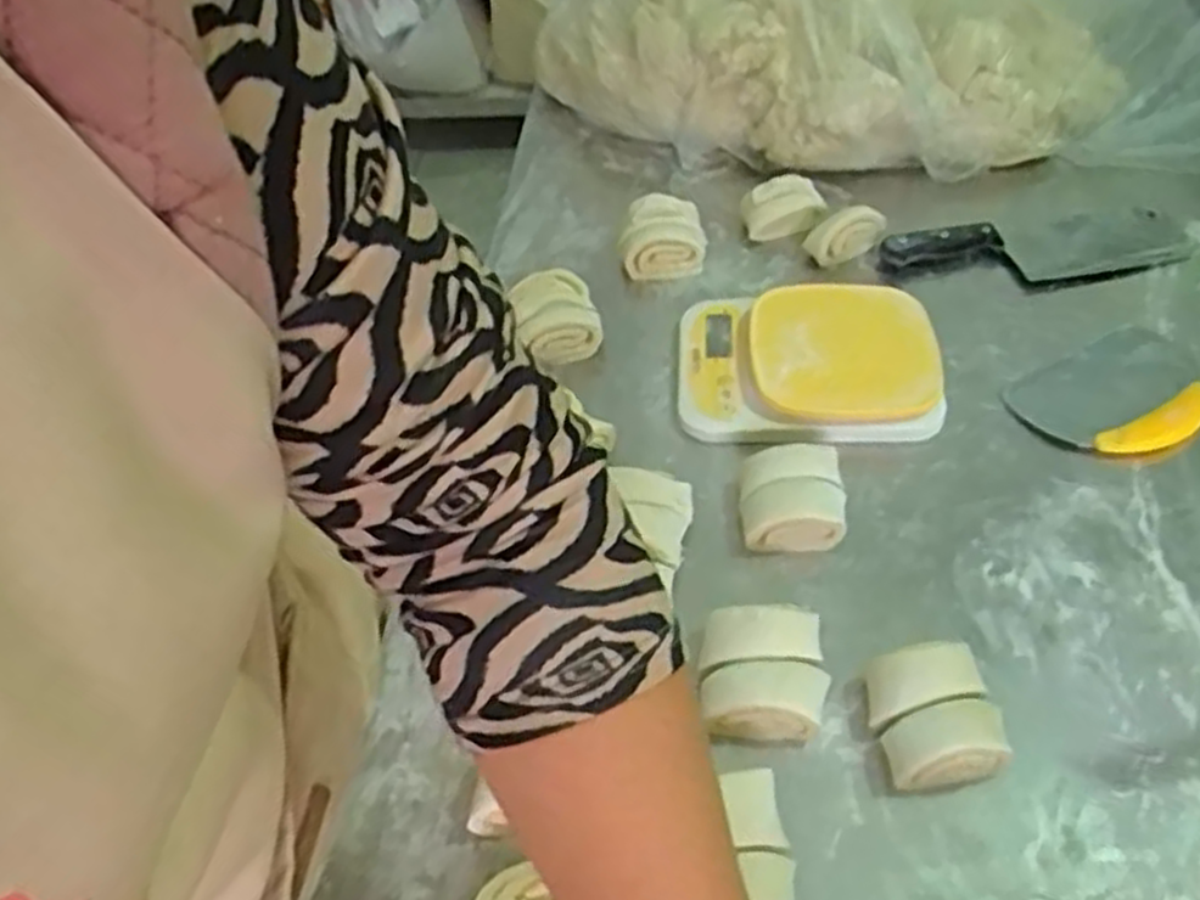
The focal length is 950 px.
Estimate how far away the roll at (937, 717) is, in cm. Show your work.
Edges: (909, 645), (959, 786)
True size ≈ 8.6 cm
Size in the image = sqrt((959 - 909)^2 + (786 - 645)^2) = 150 px
Distance from the camera = focal length * true size / size in the image = 950 * 8.6 / 150 = 54.5 cm
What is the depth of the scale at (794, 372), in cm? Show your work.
Edges: (678, 362), (942, 362)
True size ≈ 20.3 cm
Size in the image = 942 - 678 = 264 px
Distance from the camera = focal length * true size / size in the image = 950 * 20.3 / 264 = 73.0 cm
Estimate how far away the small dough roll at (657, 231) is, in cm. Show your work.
Edges: (661, 193), (661, 281)
True size ≈ 7.7 cm
Size in the image = 281 - 193 = 88 px
Distance from the camera = focal length * true size / size in the image = 950 * 7.7 / 88 = 83.1 cm
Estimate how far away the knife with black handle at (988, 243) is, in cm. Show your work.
Edges: (882, 241), (1183, 259)
True size ≈ 26.6 cm
Size in the image = sqrt((1183 - 882)^2 + (259 - 241)^2) = 302 px
Distance from the camera = focal length * true size / size in the image = 950 * 26.6 / 302 = 83.7 cm
